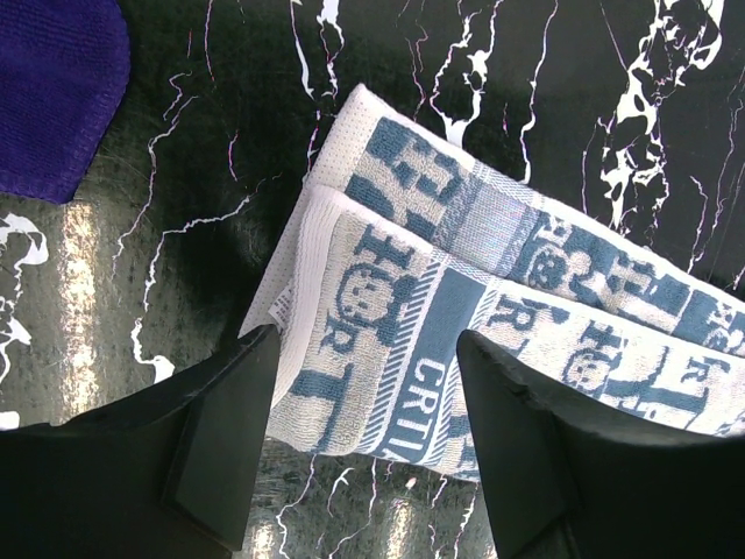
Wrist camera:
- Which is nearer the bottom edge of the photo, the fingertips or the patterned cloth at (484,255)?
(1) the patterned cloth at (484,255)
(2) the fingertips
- (2) the fingertips
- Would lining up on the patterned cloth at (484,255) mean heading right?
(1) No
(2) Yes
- (2) Yes
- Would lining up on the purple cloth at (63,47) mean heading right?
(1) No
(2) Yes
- (1) No
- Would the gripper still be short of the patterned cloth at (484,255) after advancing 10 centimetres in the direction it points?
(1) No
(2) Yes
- (1) No
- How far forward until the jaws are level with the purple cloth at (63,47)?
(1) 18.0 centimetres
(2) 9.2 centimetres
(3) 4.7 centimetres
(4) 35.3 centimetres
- (3) 4.7 centimetres
